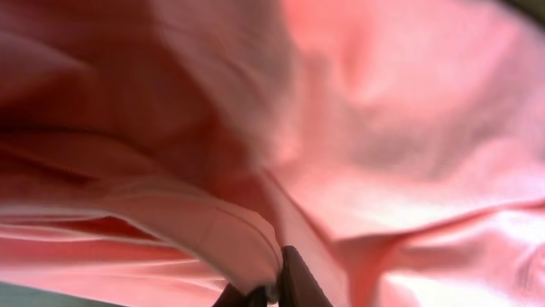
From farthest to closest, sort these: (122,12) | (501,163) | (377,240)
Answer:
(377,240)
(501,163)
(122,12)

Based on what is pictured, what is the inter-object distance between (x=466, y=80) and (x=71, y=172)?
13.9 cm

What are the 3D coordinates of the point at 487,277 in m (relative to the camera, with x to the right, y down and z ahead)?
(0.097, 0.056, 0.131)

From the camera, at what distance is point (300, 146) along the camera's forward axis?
10.3 cm

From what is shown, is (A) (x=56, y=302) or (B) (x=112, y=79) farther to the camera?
(A) (x=56, y=302)

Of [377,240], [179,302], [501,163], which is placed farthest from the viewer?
[179,302]

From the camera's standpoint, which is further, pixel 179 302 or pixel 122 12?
pixel 179 302

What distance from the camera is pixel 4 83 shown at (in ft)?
0.302

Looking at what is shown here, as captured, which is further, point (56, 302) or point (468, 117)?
point (56, 302)

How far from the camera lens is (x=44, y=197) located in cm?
10.6

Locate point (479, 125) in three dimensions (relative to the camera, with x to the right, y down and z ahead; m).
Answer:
(0.072, -0.010, 0.101)

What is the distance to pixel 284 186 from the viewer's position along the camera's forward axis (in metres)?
0.112

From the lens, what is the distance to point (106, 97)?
3.85 inches

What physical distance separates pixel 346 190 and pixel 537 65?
0.235ft

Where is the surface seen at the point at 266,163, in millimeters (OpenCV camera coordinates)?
(-2, 4, 107)

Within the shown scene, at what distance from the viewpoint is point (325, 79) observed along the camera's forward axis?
0.303ft

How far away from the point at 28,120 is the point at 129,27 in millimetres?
51

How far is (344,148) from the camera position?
102mm

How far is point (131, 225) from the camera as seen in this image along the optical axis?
119 millimetres

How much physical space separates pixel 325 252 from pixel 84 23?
0.123 m

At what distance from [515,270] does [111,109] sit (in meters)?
0.181

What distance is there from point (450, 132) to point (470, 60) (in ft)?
0.081

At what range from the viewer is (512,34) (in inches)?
3.38
